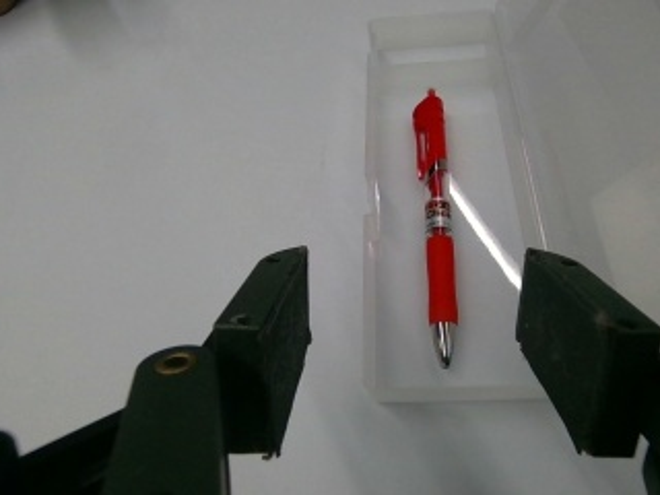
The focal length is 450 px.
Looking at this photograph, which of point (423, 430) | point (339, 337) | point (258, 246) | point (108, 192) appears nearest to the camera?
point (423, 430)

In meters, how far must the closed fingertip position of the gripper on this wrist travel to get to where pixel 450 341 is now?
0.069

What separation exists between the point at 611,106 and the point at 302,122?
6.10 inches

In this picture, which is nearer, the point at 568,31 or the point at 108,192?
the point at 568,31

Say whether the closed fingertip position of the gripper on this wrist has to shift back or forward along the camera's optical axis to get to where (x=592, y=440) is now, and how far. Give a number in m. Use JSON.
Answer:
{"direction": "back", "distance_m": 0.041}

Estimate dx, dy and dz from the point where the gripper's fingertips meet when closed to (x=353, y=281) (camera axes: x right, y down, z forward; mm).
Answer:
(-8, 8, 85)

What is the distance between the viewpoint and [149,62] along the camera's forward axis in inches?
12.06

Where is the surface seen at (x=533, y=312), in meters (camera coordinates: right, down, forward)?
(0.043, 0.014, 0.091)

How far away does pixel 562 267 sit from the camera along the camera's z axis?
8.6cm

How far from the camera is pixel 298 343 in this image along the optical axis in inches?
3.59

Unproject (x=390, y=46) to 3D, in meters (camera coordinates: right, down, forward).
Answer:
(0.038, -0.123, 0.271)

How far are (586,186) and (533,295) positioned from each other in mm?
96

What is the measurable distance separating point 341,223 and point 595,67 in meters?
0.124

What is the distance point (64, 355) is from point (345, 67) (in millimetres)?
210

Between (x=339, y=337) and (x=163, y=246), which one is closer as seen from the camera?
(x=339, y=337)

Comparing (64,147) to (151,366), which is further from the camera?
(64,147)

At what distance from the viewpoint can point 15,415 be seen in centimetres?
19.2

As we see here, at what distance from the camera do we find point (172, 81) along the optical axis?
11.49 inches

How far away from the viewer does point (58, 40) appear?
1.111 feet

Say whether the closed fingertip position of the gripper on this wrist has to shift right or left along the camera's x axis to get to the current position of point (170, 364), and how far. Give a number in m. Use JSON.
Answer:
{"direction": "left", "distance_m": 0.043}

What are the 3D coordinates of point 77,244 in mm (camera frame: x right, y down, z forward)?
(-125, -2, 234)

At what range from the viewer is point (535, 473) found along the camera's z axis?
0.146 m

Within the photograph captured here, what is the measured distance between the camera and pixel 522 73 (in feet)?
0.760

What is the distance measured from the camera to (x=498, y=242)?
0.192 metres

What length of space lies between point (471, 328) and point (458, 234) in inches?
1.77

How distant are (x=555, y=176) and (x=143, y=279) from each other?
0.637ft

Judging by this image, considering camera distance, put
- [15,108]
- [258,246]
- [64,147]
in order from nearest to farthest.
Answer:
1. [258,246]
2. [64,147]
3. [15,108]
